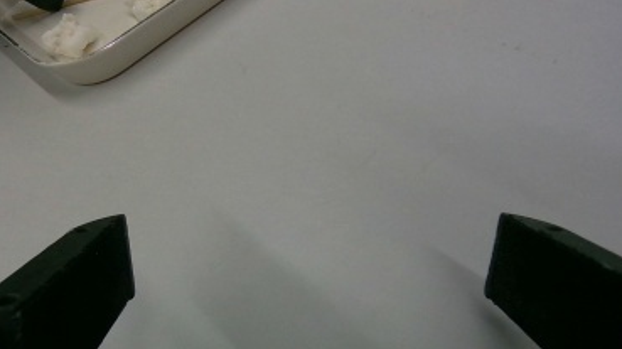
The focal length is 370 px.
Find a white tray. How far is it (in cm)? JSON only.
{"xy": [132, 37], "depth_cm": 17.6}
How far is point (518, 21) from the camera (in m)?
0.16
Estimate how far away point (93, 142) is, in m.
0.16
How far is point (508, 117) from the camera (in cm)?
13.2
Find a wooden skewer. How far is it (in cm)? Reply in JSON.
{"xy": [21, 16], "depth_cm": 23.9}
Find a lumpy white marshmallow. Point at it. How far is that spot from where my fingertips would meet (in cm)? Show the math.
Where the fingertips would meet: pixel (303, 221), depth ~ 11.2 cm
Lumpy white marshmallow: pixel (68, 39), depth ~ 19.4 cm
Ahead = object depth - fingertip depth = 19.4 - 11.2 = 8.2 cm
Right of the fingertips ~ -11.8 cm
Down from the fingertips ~ -9.2 cm
Distance = sqrt(ahead**2 + right**2 + down**2) = sqrt(8.2**2 + (-11.8)**2 + (-9.2)**2) = 17.1 cm
